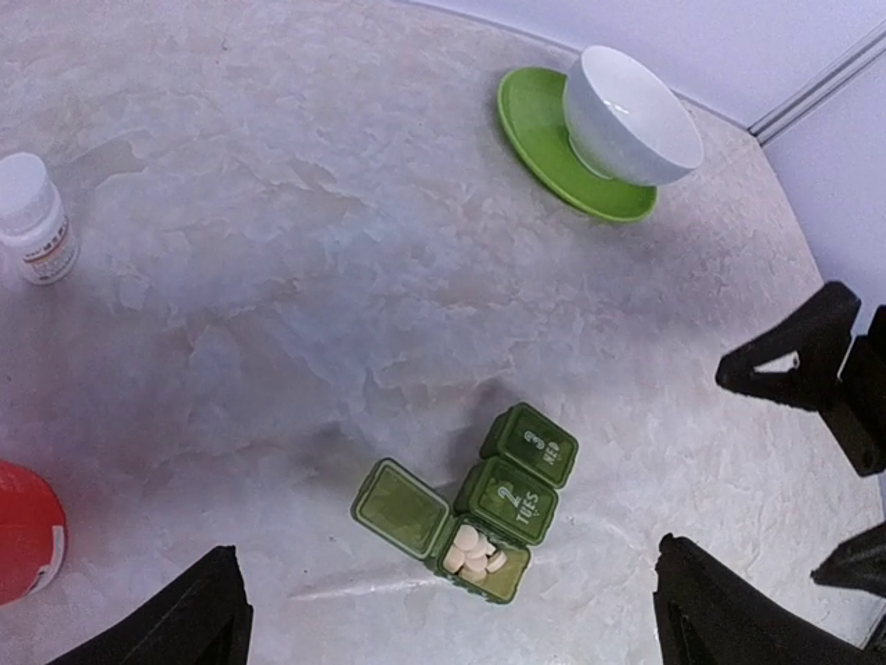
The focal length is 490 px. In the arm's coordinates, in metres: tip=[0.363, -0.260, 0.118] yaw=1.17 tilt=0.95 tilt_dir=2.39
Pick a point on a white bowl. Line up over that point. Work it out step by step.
White bowl: at (619, 130)
Spot straight below the gripper: (335, 553)
Error right in the image ≈ 0.146 m
Error up in the image ≈ 0.237 m
Image right, in the arm's axes = (cos(yaw), sin(yaw)) = (cos(1.17), sin(1.17)) = (0.390, 0.921)
Image up, in the arm's axes = (-sin(yaw), cos(yaw)) = (-0.921, 0.390)
Move = error right · image right + error up · image up = 0.146 · (0.390, 0.921) + 0.237 · (-0.921, 0.390) = (-0.161, 0.227) m
Goal = tip + move = (0.363, -0.260) + (-0.161, 0.227) = (0.202, -0.033) m
Distance to move = √((-0.161)² + 0.227²) = 0.278 m
Already lined up (within 0.02 m)? 0.278 ≥ 0.02, so no
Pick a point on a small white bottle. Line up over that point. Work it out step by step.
Small white bottle: at (38, 236)
Spot straight below the gripper: (335, 553)
Error right in the image ≈ -0.140 m
Error up in the image ≈ 0.102 m
Image right, in the arm's axes = (cos(yaw), sin(yaw)) = (cos(1.17), sin(1.17)) = (0.390, 0.921)
Image up, in the arm's axes = (-sin(yaw), cos(yaw)) = (-0.921, 0.390)
Move = error right · image right + error up · image up = -0.140 · (0.390, 0.921) + 0.102 · (-0.921, 0.390) = (-0.149, -0.089) m
Goal = tip + move = (0.363, -0.260) + (-0.149, -0.089) = (0.214, -0.349) m
Distance to move = √((-0.149)² + (-0.089)²) = 0.174 m
Already lined up (within 0.02 m)? 0.174 ≥ 0.02, so no
